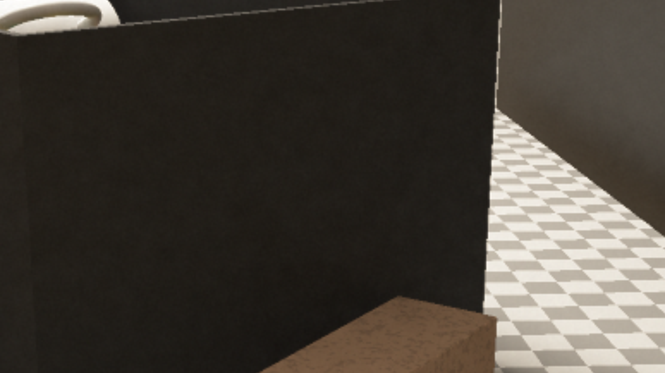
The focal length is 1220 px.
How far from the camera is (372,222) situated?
0.664 metres

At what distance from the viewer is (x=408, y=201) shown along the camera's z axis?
0.680 m

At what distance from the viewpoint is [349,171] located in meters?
0.645

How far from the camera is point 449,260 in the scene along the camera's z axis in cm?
71.2

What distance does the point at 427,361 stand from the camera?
58.7 centimetres

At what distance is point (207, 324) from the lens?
599 mm

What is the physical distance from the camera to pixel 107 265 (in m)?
0.553
